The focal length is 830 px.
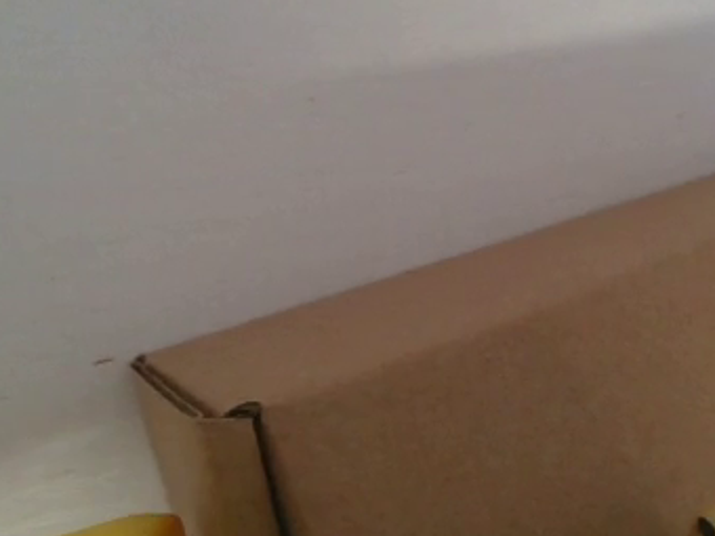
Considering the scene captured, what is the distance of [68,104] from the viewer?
0.111m

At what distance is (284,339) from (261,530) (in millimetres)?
30

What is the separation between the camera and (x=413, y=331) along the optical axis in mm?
97

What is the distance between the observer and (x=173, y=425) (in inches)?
3.79

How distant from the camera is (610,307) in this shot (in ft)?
0.321

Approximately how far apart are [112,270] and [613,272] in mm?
67

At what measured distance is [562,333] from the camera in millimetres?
95

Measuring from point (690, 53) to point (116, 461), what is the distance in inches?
5.16

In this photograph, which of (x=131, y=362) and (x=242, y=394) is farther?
(x=131, y=362)

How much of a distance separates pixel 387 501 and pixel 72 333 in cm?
5.4

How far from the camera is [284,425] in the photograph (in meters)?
0.081

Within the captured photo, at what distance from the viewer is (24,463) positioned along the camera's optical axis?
0.112 m

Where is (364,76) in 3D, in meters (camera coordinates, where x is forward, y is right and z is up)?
(0.130, 0.001, 0.030)

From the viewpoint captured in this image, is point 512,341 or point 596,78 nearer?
point 512,341

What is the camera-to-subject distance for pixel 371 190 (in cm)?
13.2

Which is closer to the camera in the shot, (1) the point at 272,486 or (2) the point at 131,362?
(1) the point at 272,486

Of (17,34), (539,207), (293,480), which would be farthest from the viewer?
(539,207)

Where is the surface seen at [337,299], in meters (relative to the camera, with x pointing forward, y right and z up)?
(0.127, -0.003, -0.005)

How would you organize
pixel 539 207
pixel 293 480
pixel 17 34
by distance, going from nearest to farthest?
pixel 293 480, pixel 17 34, pixel 539 207

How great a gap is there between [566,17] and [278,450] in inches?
4.04

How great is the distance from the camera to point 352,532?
8.0 centimetres

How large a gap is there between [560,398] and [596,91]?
79 millimetres

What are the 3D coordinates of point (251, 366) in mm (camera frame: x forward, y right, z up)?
(98, -12, -11)
